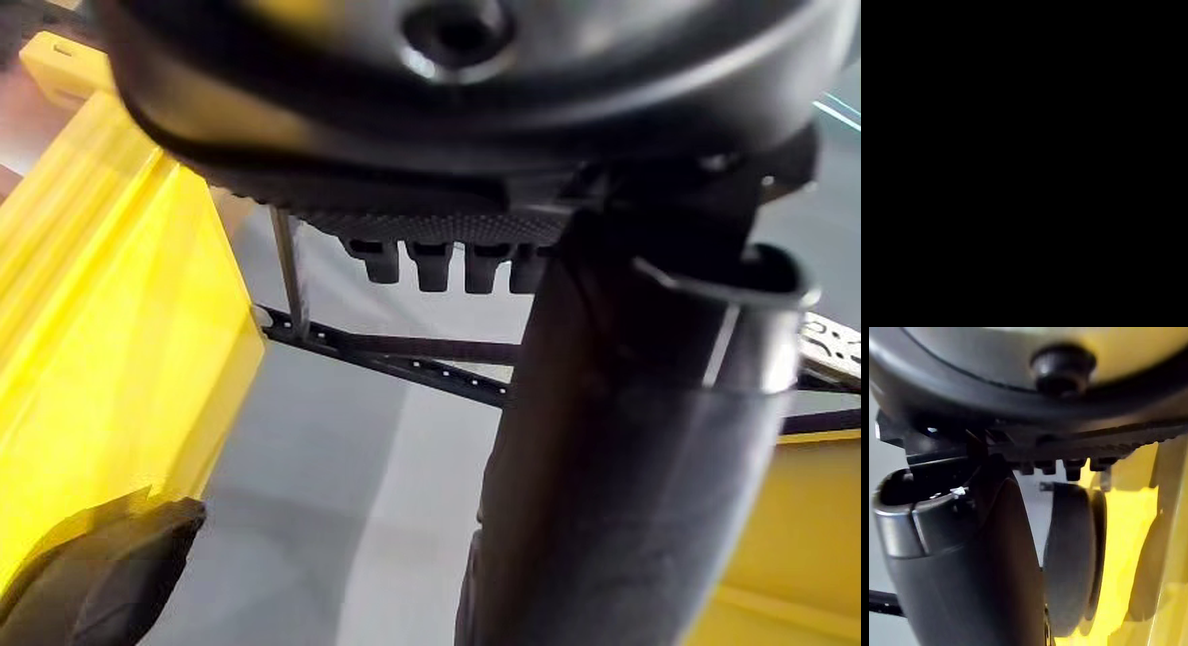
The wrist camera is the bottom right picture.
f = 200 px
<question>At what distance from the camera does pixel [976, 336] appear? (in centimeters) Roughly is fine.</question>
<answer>approximately 5 cm</answer>
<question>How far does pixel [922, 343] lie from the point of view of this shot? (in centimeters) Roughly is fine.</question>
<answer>approximately 5 cm</answer>
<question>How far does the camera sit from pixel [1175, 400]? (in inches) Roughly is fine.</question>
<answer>approximately 2 in</answer>
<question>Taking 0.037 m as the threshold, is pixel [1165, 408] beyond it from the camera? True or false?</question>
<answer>true</answer>
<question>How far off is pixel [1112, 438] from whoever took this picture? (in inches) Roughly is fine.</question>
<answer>approximately 3 in</answer>
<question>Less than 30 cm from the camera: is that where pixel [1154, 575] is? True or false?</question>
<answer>true</answer>
